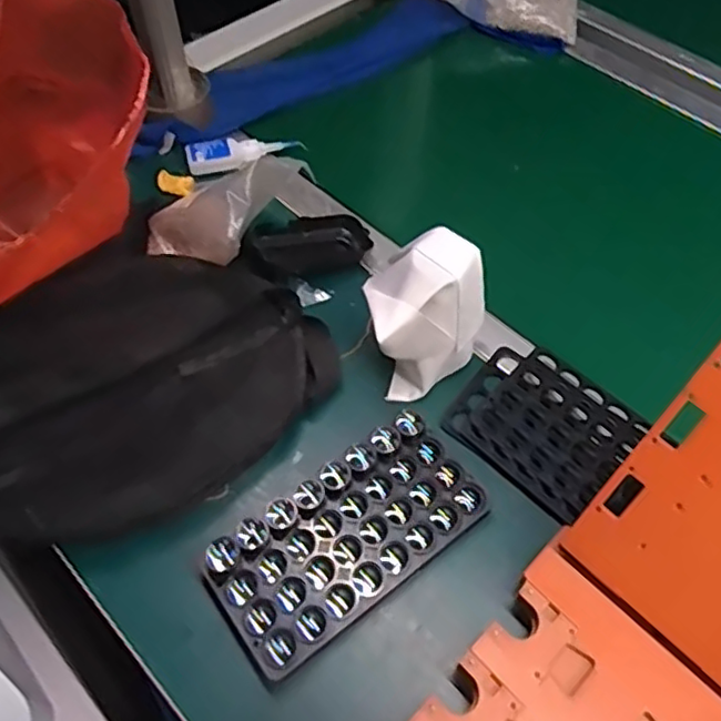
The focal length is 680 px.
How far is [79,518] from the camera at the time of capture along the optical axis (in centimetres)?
50.7

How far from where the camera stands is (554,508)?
513 millimetres

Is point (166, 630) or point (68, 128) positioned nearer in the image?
point (166, 630)

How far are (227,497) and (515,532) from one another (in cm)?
21.9

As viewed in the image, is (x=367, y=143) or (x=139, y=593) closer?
(x=139, y=593)

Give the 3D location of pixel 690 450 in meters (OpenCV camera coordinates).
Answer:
(0.201, 0.055, 0.406)

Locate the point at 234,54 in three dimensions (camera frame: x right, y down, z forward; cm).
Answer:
(-15.7, -38.2, 83.1)

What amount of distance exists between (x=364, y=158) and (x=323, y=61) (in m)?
0.184

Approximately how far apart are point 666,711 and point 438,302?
300 mm

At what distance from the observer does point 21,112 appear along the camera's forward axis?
1.799 feet

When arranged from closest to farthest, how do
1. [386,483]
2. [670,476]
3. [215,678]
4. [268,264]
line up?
[670,476] → [215,678] → [386,483] → [268,264]

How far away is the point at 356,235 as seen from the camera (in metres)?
0.651

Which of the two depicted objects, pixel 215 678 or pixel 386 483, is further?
pixel 386 483

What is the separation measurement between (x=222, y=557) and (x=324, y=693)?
11.0 centimetres

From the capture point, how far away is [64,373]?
1.784 ft

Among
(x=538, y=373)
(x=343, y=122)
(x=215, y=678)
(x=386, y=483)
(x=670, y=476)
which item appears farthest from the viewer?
(x=343, y=122)

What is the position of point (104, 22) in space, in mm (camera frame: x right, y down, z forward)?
(-196, -259, 511)

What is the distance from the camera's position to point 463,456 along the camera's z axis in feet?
1.734

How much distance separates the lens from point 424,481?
51.3 cm

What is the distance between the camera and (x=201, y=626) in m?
0.476

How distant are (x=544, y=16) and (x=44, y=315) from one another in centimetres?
69.6

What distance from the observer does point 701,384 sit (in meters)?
0.396

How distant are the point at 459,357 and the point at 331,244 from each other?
0.590 ft
